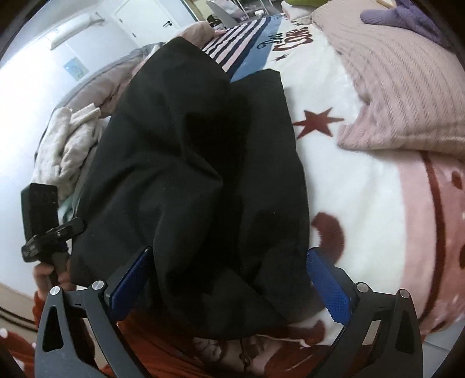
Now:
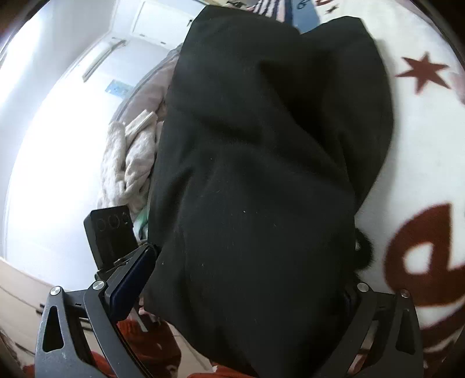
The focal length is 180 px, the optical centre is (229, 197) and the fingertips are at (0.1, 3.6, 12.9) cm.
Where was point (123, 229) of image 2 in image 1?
[50, 207]
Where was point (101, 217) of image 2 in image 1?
[36, 191]
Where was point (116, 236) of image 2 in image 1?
[44, 211]
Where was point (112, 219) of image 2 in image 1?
[44, 195]
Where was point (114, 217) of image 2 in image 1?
[46, 194]
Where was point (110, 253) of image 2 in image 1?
[38, 226]
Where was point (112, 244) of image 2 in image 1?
[41, 218]
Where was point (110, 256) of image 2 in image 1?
[37, 228]
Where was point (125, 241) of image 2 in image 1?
[50, 218]
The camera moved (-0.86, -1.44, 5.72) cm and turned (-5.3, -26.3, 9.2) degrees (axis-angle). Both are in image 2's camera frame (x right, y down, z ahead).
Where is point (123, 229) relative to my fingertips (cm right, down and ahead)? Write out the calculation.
Same point in image 1: (50, 207)
Lens distortion: too large to triangulate
Estimated depth ≈ 26.2 cm
Right of the camera ≈ -18.0 cm
Down from the camera ≈ 5.5 cm
From the fingertips = (right, down, depth) − fingertips = (-18.0, 5.5, 26.2) − (0.1, 3.6, 12.9) = (-18.1, 1.9, 13.3) cm
Would closing now pinch that exact spot? no
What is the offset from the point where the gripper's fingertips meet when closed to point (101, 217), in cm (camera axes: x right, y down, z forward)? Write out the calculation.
Same point in image 1: (36, 191)
Lens distortion: too large to triangulate
Estimated depth ≈ 22.8 cm
Right of the camera ≈ -20.1 cm
Down from the camera ≈ 3.2 cm
From the fingertips = (right, down, depth) − fingertips = (-20.1, 3.2, 22.8) − (0.1, 3.6, 12.9) = (-20.2, -0.4, 9.9) cm
Would closing now pinch that exact spot? no
